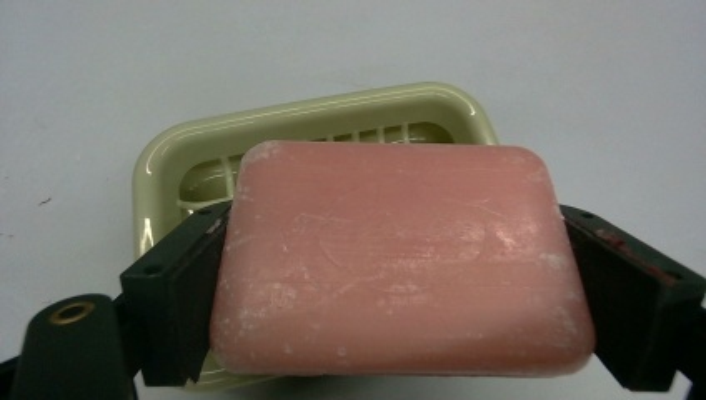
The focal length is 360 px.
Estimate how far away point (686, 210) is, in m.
0.156
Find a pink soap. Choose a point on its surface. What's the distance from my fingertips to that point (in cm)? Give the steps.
Where the fingertips would meet: at (383, 224), depth: about 11.4 cm
Pink soap: at (400, 272), depth: about 6.9 cm
Ahead = object depth - fingertip depth = 6.9 - 11.4 = -4.5 cm
Right of the fingertips: about -0.1 cm
Down from the fingertips: about 0.6 cm
Distance = sqrt(ahead^2 + right^2 + down^2) = sqrt((-4.5)^2 + (-0.1)^2 + 0.6^2) = 4.5 cm
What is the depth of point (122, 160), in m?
0.150
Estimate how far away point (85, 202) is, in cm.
14.3
